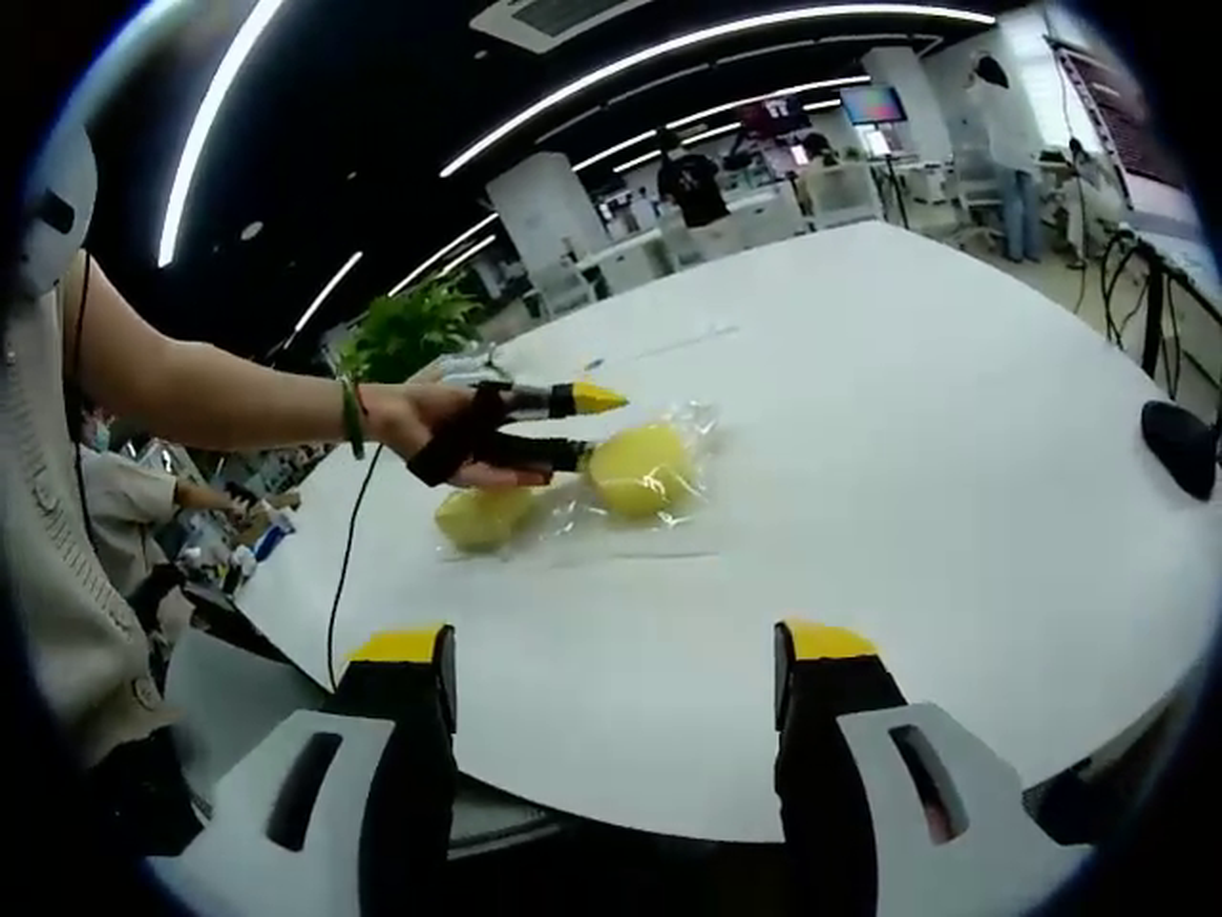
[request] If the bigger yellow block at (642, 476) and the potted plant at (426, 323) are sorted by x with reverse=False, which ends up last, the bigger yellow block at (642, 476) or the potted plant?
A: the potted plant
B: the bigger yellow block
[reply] B
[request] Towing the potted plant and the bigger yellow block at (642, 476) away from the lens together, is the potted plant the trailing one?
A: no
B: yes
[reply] A
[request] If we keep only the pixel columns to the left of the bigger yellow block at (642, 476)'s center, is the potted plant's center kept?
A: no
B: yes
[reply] B
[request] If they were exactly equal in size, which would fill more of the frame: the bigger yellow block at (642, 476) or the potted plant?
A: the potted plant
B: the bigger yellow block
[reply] B
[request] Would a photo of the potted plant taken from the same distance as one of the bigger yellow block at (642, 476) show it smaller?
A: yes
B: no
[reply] B
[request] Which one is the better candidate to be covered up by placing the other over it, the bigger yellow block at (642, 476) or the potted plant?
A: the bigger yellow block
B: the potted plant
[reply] A
